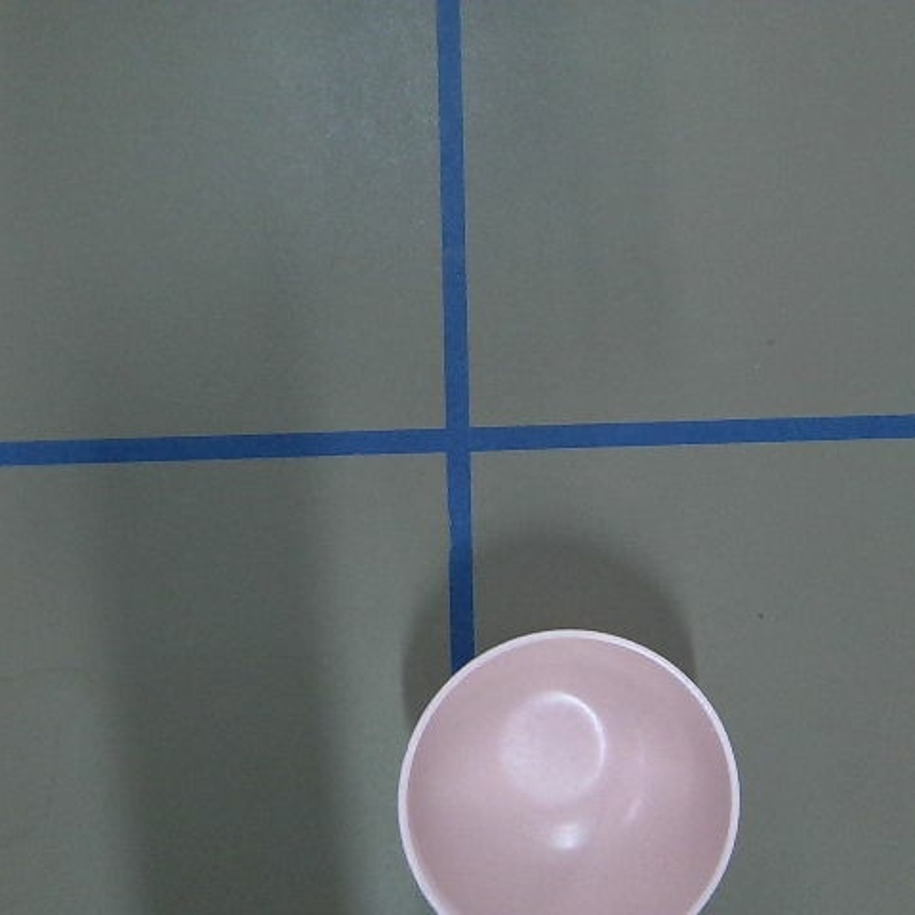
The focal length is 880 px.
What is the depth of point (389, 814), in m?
0.37
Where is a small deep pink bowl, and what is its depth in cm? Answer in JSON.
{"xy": [572, 780], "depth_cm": 36.7}
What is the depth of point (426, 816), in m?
0.33
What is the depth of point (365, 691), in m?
0.37
